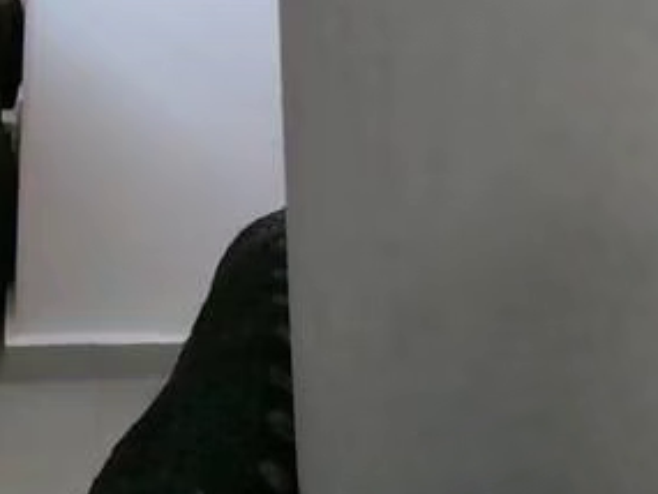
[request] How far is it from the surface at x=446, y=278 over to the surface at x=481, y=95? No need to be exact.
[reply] 1 cm
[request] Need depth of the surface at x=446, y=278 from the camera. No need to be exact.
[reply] 5 cm
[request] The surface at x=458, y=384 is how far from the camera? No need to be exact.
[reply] 5 cm
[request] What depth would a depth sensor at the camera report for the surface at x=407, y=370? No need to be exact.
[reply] 6 cm
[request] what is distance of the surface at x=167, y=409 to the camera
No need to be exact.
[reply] 7 cm
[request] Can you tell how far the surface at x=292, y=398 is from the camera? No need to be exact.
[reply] 7 cm
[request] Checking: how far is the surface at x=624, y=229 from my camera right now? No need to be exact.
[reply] 5 cm
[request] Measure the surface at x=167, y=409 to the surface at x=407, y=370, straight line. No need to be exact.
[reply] 2 cm
